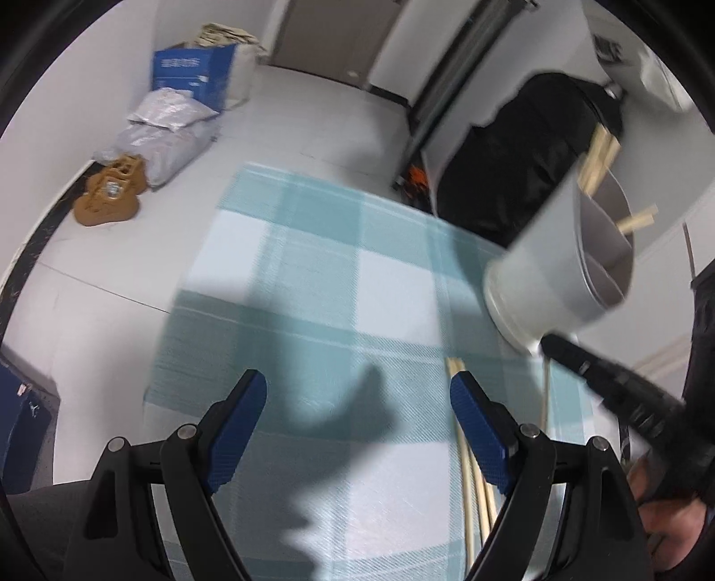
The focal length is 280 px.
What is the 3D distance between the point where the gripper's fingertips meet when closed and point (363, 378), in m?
0.034

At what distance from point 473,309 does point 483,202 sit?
0.967 ft

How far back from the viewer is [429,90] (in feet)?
4.738

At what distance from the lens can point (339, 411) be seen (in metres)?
0.147

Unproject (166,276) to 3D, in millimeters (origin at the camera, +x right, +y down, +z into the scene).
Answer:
(-458, -69, 542)

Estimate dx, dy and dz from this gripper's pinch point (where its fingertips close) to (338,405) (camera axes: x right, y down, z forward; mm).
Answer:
(-10, 22, 18)

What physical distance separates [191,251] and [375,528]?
69.6 centimetres

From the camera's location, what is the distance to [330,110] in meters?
1.278

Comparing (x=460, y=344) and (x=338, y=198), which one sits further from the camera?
(x=338, y=198)

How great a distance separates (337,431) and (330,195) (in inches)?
7.70

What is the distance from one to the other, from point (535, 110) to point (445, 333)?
1.433ft

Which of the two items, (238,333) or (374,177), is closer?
(238,333)

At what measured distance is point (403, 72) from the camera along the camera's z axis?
156.7 centimetres

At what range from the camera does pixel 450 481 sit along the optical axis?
0.481 feet

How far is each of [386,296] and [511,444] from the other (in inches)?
5.87

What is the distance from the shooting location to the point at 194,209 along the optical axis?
65.5cm

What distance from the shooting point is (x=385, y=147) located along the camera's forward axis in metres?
1.228

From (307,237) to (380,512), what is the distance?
0.193 metres

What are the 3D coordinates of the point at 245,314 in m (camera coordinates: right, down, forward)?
(-0.066, 0.005, 0.153)

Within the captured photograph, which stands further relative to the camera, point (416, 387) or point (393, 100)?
point (393, 100)

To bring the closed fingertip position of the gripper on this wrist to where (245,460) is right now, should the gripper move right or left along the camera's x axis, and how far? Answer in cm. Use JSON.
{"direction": "left", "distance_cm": 5.6}

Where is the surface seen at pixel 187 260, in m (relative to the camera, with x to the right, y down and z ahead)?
(-0.421, -0.113, 0.584)

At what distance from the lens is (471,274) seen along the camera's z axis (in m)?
0.259

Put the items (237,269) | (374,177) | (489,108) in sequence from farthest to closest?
(374,177) > (489,108) > (237,269)

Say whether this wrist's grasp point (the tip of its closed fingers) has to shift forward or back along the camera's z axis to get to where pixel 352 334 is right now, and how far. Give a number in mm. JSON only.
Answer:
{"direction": "forward", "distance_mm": 46}

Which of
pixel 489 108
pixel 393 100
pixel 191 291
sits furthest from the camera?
pixel 393 100

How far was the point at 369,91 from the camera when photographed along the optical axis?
5.714 feet
